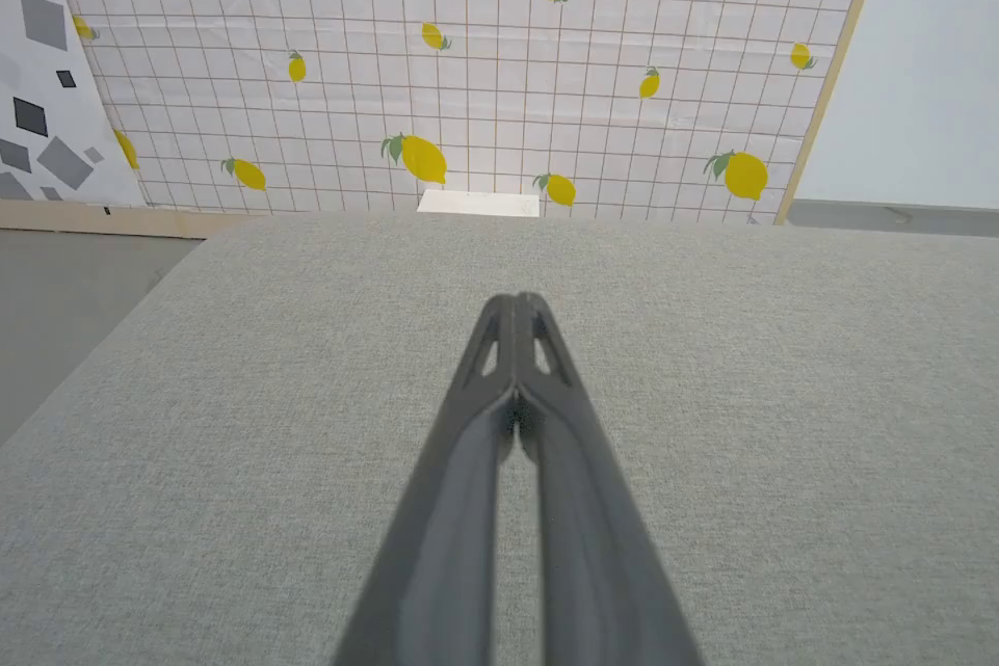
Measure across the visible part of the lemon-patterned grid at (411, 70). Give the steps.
Physical size ≈ 126.7 cm
Opposite edges: (94, 70), (825, 70)
Size in the image = 825 − 94 = 731 px
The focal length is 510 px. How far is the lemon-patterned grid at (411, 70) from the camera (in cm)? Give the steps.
Distance = focal length × physical size / size in the image = 510 × 126.7 / 731 = 88.4 cm
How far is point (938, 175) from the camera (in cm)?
109.2
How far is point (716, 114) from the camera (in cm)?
88.3
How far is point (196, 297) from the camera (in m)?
0.371
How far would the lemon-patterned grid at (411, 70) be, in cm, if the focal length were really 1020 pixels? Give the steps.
Distance = focal length × physical size / size in the image = 1020 × 126.7 / 731 = 176.8 cm
